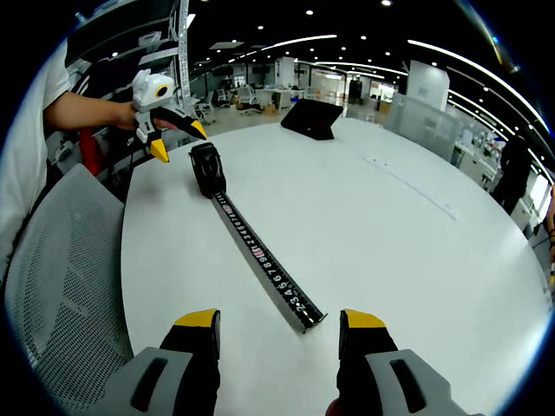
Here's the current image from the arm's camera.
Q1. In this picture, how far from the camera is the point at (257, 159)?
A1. 408 millimeters

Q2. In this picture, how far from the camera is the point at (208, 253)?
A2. 218 millimeters

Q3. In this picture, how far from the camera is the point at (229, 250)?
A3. 223 millimeters

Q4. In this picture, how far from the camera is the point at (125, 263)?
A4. 193 millimeters

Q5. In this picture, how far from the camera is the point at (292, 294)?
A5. 171 millimeters

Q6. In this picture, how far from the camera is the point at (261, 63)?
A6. 4213 millimeters

